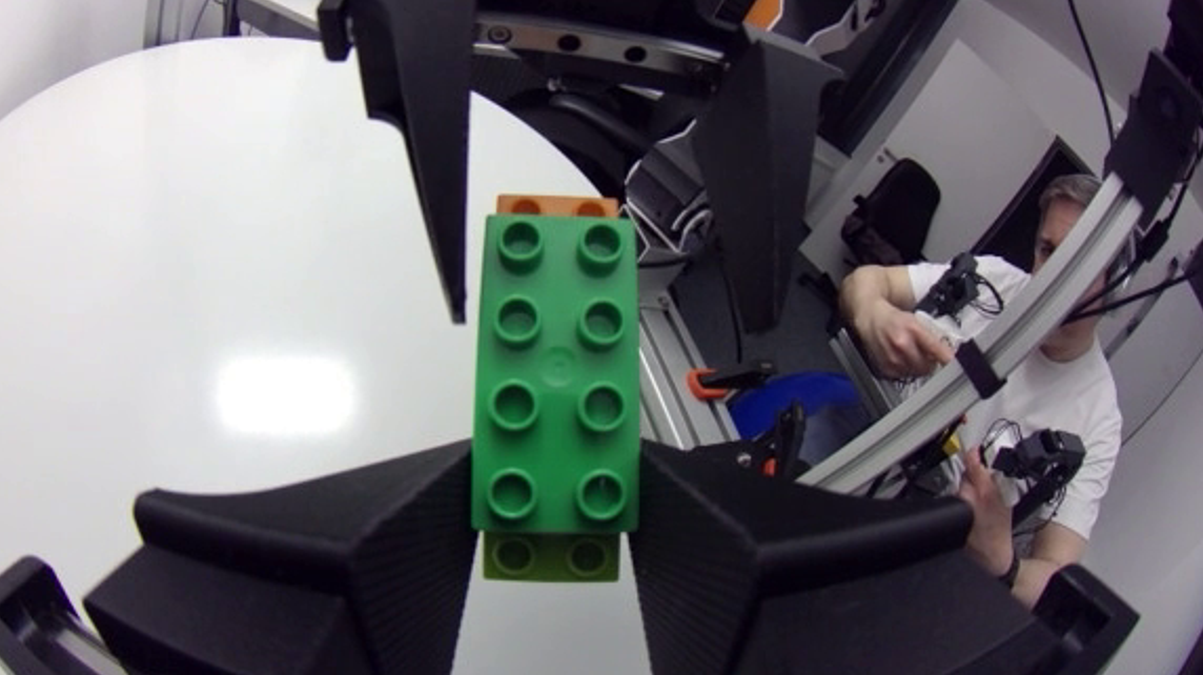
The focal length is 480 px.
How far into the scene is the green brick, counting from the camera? 3.6 in
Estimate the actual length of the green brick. 2.5 in
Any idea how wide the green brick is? 1.2 in
